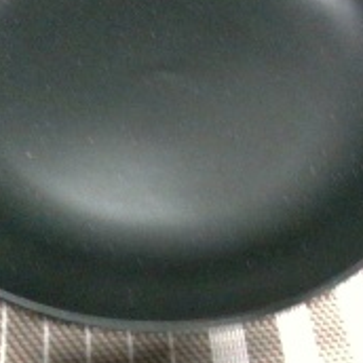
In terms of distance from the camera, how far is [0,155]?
159 mm

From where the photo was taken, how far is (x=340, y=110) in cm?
17.8

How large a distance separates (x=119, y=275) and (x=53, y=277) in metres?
0.019

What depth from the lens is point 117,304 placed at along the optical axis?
0.409ft

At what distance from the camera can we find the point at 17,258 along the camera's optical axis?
0.132 metres

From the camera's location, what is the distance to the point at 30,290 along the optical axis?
4.75 inches

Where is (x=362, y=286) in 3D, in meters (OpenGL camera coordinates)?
(0.061, -0.036, -0.155)

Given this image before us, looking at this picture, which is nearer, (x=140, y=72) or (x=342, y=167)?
(x=342, y=167)

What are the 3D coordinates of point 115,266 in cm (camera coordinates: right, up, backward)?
(-2.0, -2.6, -13.9)

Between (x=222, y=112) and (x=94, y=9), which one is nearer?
(x=222, y=112)

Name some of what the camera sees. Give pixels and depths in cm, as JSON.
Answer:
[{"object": "black plate", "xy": [148, 123], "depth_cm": 17.2}]

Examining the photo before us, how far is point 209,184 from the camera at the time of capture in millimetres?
161

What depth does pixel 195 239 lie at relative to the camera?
149mm

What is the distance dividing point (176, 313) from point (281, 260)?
3.8 centimetres

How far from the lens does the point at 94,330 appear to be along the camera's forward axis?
0.139m

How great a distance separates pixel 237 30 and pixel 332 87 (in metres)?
0.047

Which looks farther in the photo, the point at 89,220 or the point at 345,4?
the point at 345,4

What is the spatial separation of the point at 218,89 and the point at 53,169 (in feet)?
0.234
